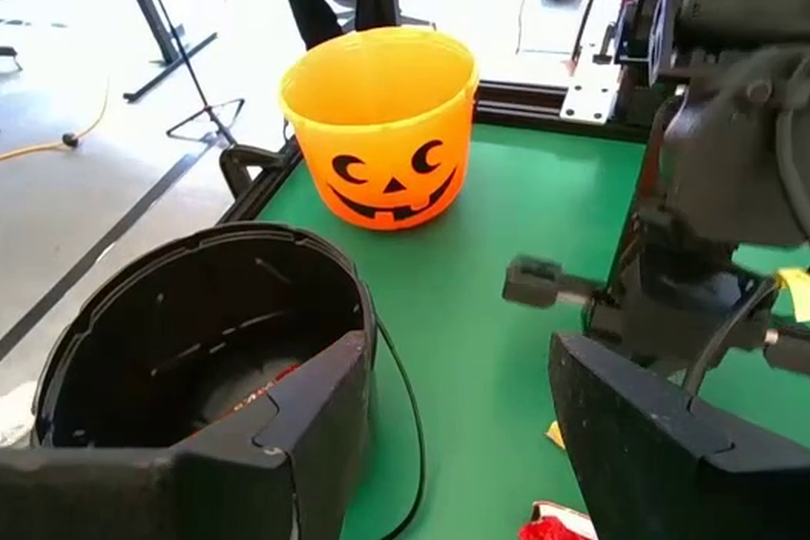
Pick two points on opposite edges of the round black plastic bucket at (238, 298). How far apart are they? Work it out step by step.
Real size ≈ 17.3 cm
Edge pixels: (37, 394), (355, 275)
Size in the image = sqrt((355 - 37)^2 + (394 - 275)^2) = 340 px
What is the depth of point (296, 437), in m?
0.062
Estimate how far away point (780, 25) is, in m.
0.206
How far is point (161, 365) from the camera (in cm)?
33.7
